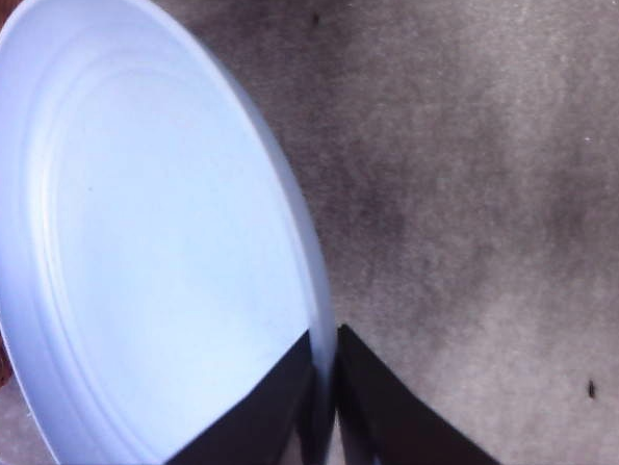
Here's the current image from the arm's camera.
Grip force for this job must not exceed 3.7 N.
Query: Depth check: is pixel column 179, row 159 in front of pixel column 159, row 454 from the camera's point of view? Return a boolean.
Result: true
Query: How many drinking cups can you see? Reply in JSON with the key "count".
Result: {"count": 0}
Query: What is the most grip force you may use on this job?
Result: I may use at most 3.7 N of grip force.
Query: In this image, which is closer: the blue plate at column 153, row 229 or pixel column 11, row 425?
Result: the blue plate at column 153, row 229
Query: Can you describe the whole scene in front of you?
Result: A large, pale plate with a raised rim fills much of the left side, with its edge at the tips of dark, blurry gripper fingers at the bottom. Behind it is a mottled grey-brown surface with a few small dark specks. A little reddish-brown shows at the left edge.
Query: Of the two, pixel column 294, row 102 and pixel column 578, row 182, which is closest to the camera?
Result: pixel column 578, row 182
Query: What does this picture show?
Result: A pale, bluish-white plate is at the tips of dark gripper fingers, above a mottled grey surface.
